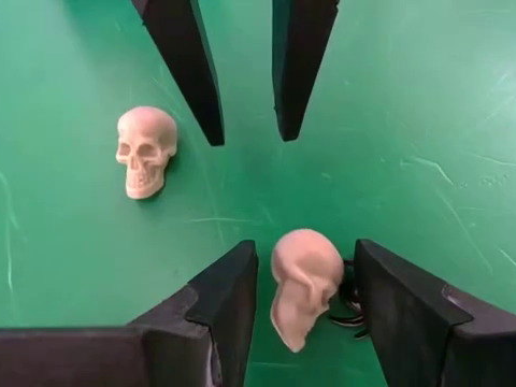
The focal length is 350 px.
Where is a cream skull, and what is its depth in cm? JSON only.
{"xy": [303, 285], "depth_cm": 10.3}
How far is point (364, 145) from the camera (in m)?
0.129
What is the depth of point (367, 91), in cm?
13.8
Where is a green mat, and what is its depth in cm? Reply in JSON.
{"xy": [485, 128], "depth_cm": 12.9}
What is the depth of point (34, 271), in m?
0.120
